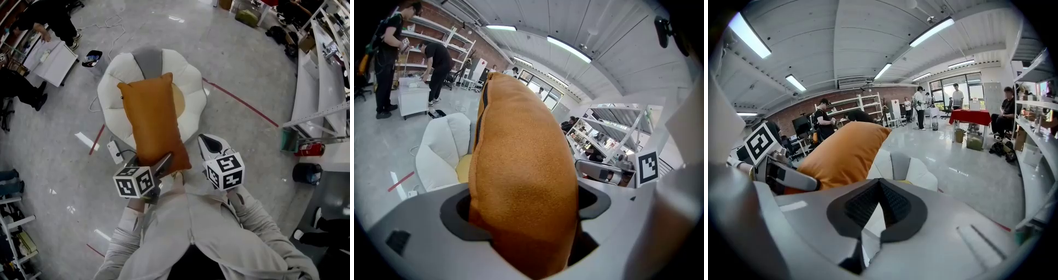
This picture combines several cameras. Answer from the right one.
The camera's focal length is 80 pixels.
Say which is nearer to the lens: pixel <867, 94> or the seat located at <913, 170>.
seat located at <913, 170>

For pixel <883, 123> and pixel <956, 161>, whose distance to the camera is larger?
pixel <883, 123>

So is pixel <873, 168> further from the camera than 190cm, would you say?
nope

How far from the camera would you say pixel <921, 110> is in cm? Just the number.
281

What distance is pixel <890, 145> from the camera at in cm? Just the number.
239

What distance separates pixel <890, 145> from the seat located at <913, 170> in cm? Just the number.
159

